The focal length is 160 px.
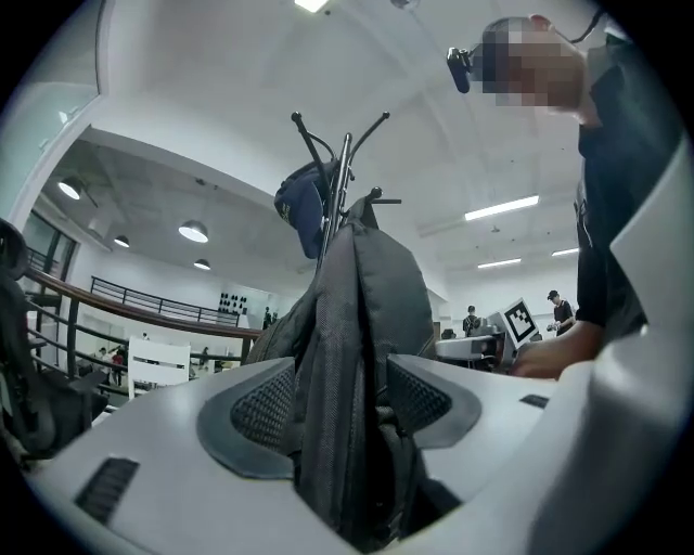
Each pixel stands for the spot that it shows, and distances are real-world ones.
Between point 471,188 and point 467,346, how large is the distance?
337.9 centimetres

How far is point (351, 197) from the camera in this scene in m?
2.120

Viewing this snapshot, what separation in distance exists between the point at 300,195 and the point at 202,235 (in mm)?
2744

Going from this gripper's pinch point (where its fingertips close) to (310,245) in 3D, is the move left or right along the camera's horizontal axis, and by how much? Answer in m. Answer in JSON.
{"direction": "left", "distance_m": 0.078}

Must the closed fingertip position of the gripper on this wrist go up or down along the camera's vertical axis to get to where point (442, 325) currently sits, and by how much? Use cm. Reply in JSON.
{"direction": "down", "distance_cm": 168.9}

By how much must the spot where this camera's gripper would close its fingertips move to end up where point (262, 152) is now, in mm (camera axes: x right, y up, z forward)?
(-830, 1293, 1192)

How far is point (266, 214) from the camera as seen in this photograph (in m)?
3.382

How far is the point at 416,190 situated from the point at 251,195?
2.673 m

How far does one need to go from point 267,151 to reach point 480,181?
3246 millimetres

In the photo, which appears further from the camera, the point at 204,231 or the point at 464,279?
the point at 464,279

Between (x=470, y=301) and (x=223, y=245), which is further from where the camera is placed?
(x=470, y=301)

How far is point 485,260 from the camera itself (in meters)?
4.241

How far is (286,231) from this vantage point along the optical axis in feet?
13.549

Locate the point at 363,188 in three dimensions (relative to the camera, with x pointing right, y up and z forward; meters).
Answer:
(0.283, 1.365, 2.344)

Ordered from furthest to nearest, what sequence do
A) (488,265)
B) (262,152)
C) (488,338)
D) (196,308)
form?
1. (196,308)
2. (488,265)
3. (262,152)
4. (488,338)

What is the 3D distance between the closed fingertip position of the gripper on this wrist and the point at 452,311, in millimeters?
6193

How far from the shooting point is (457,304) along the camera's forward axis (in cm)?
490.8

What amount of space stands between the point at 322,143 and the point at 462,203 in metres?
3.390

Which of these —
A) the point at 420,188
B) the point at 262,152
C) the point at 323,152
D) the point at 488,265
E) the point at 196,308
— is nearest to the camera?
the point at 262,152

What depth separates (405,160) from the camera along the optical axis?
2.185 metres

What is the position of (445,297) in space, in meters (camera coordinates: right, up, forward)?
(3.280, -0.706, 4.889)

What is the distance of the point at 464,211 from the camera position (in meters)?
2.816

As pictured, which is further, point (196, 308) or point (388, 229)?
point (196, 308)

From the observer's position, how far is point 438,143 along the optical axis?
5.896ft

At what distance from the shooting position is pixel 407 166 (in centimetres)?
226.1

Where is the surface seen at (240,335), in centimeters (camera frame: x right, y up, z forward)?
(-75.3, -42.6, 101.9)

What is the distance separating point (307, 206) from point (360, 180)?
8.582 ft
